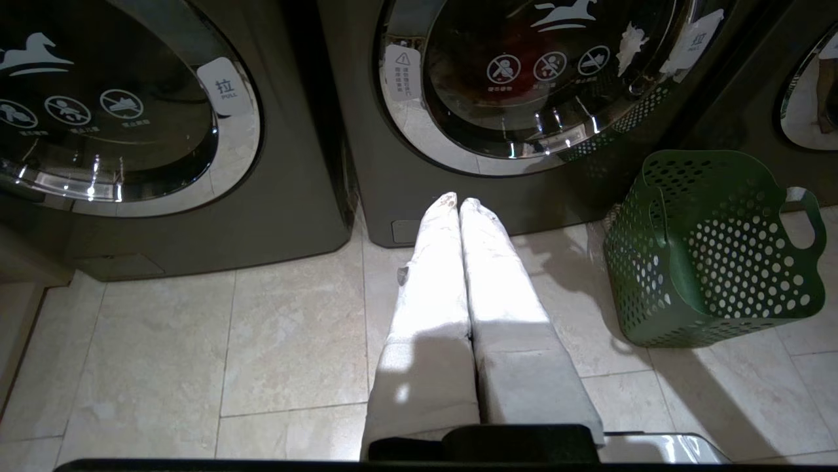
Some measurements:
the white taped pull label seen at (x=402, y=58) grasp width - 5.2 cm
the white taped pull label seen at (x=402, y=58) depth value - 63.2 cm
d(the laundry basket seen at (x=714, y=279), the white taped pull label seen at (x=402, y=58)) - 88.4 cm
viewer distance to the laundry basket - 99.4 cm
